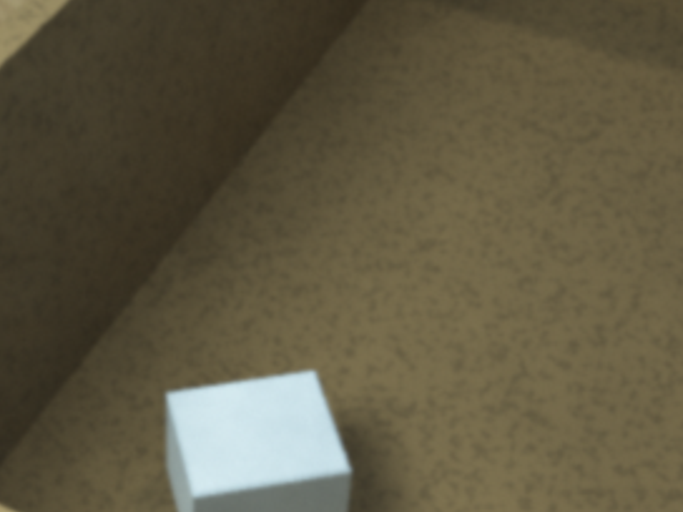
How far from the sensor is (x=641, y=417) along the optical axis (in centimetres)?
43.2

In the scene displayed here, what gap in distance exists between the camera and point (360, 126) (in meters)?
0.514

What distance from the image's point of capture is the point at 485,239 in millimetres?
479

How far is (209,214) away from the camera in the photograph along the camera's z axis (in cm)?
47.9

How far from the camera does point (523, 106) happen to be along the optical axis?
52.8 cm

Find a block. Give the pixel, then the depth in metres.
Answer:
[257, 470], 0.371 metres
